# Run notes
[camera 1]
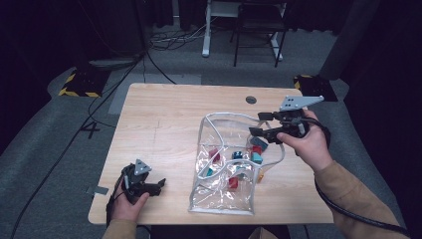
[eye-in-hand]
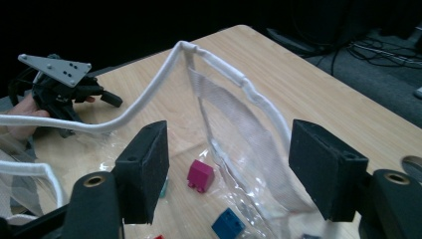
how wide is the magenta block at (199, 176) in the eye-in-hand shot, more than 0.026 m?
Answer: Yes
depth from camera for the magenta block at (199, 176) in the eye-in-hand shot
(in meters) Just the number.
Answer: 0.312
